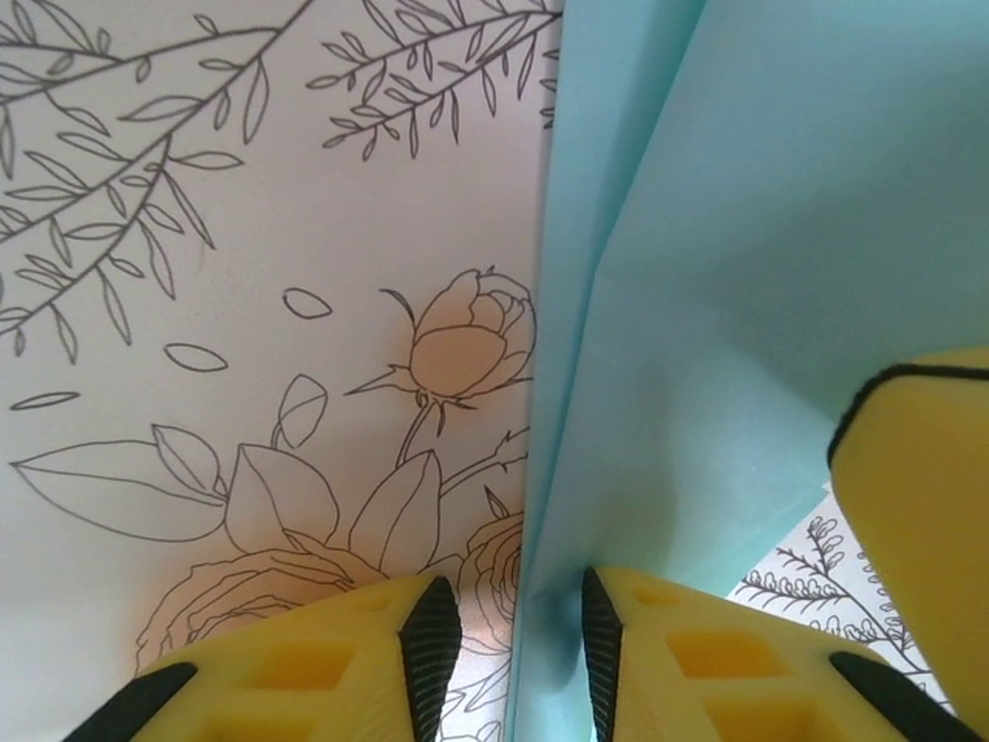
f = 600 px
(1) In the wrist camera image, what side-to-side and up-down translation aligns the tool tip with the turquoise paper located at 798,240?
1. left 0.041m and up 0.051m
2. left 0.041m and down 0.051m
3. right 0.041m and down 0.051m
4. right 0.041m and up 0.051m
Solution: 4. right 0.041m and up 0.051m
(2) How far should the end effector advance along its axis to be level with the turquoise paper in m?
Solution: 0.016m
(3) gripper to the large orange rose located at 221,595: go left or go right?
1. right
2. left
Solution: 2. left
(4) distance from camera to the large orange rose located at 221,595?
1. 0.048m
2. 0.085m
Solution: 2. 0.085m
